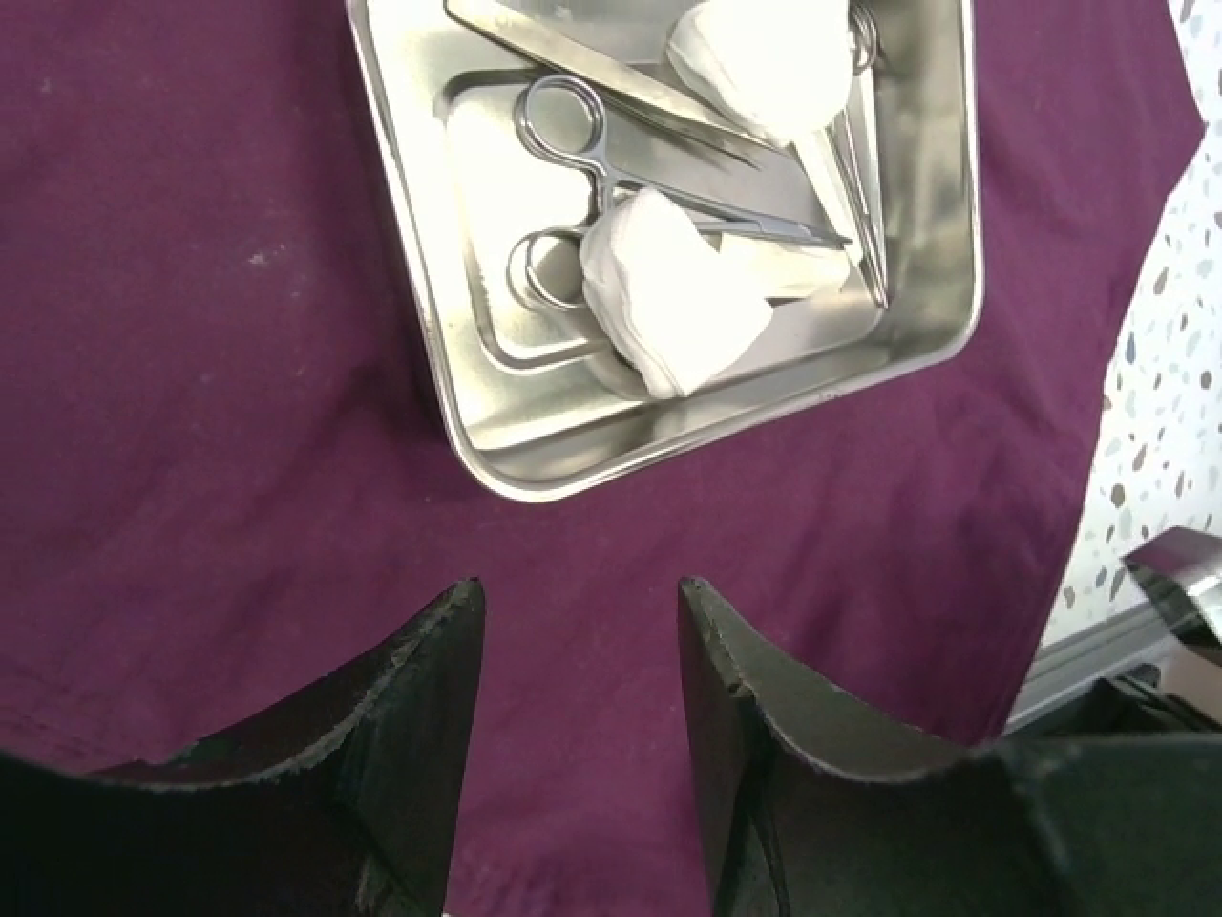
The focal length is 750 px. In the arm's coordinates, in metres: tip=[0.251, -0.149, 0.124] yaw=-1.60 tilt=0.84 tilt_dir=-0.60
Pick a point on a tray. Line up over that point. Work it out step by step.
Tray: pixel (548, 419)
Going straight down, the gripper lands at: (420, 491)
Error right in the image ≈ 0.046 m
Error up in the image ≈ 0.021 m
Image right, in the arm's axes = (cos(yaw), sin(yaw)) = (cos(-1.60), sin(-1.60)) = (-0.029, -1.000)
Image up, in the arm's axes = (-sin(yaw), cos(yaw)) = (1.000, -0.029)
Move = error right × image right + error up × image up = 0.046 × (-0.029, -1.000) + 0.021 × (1.000, -0.029) = (0.020, -0.047) m
Target = tip + move = (0.251, -0.149) + (0.020, -0.047) = (0.271, -0.196) m
Distance to move = √(0.020² + (-0.047)²) = 0.051 m
Lined up before moving (within 0.02 m)? 0.051 ≥ 0.02, so no
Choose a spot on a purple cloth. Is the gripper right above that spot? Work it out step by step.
Purple cloth: pixel (235, 501)
Going straight down, the gripper lands at: (420, 491)
Error right in the image ≈ -0.053 m
Error up in the image ≈ 0.002 m
Image right, in the arm's axes = (cos(yaw), sin(yaw)) = (cos(-1.60), sin(-1.60)) = (-0.029, -1.000)
Image up, in the arm's axes = (-sin(yaw), cos(yaw)) = (1.000, -0.029)
Move = error right × image right + error up × image up = -0.053 × (-0.029, -1.000) + 0.002 × (1.000, -0.029) = (0.004, 0.053) m
Target = tip + move = (0.251, -0.149) + (0.004, 0.053) = (0.255, -0.096) m
Distance to move = √(0.004² + 0.053²) = 0.053 m
Lined up (within 0.02 m)? 0.053 ≥ 0.02, so no
